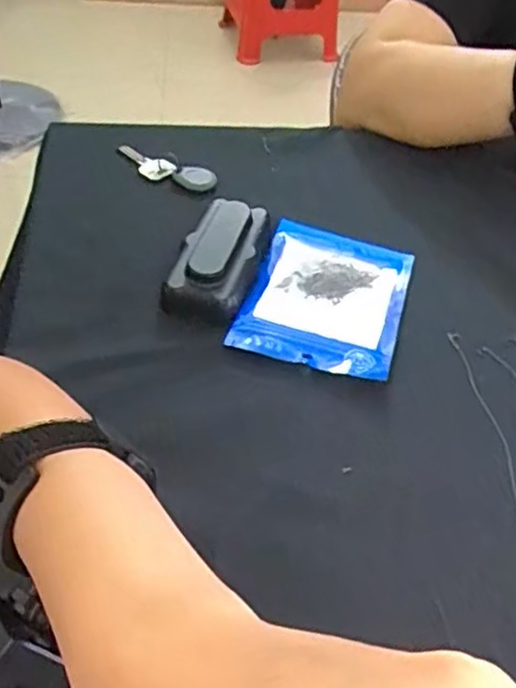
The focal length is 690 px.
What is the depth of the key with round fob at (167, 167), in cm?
55.1
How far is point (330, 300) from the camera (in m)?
0.443
